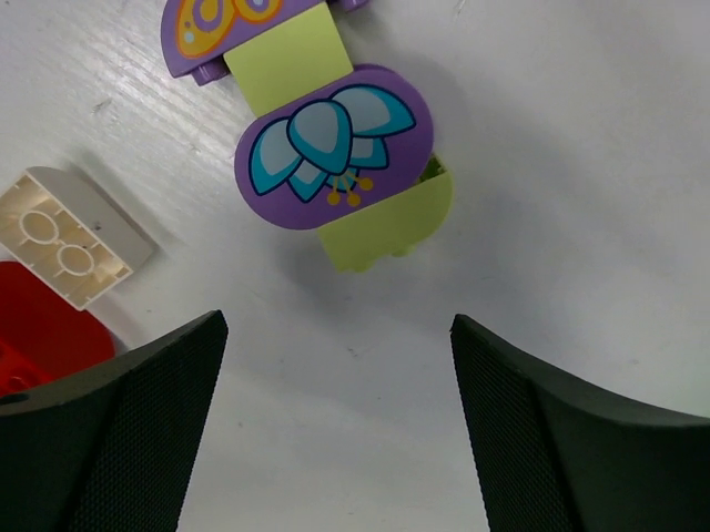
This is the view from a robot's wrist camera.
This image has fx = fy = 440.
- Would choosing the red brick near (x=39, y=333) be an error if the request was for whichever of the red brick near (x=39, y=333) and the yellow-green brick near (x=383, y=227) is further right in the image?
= yes
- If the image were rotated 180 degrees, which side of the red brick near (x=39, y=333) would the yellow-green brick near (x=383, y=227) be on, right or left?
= left
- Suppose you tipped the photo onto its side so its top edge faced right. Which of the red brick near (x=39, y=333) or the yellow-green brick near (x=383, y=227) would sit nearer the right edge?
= the yellow-green brick
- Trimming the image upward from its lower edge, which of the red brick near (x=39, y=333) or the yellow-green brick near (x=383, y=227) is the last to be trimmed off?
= the yellow-green brick
